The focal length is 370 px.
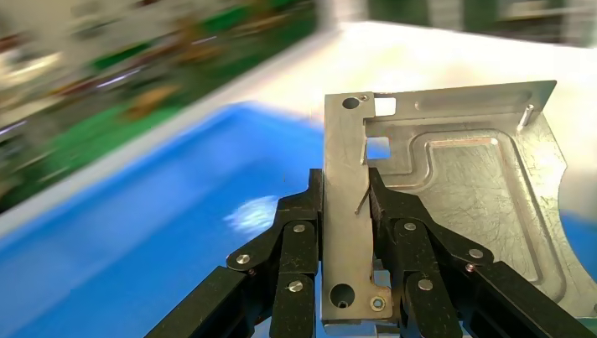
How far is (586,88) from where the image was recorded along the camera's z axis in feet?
1.406

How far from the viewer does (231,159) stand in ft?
1.343

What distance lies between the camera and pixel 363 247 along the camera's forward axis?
143 millimetres

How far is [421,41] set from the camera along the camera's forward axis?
0.624 meters

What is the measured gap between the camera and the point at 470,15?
2159 millimetres

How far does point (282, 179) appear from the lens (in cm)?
38.5

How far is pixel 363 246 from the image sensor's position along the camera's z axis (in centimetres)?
14.3

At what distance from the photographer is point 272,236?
11.8cm
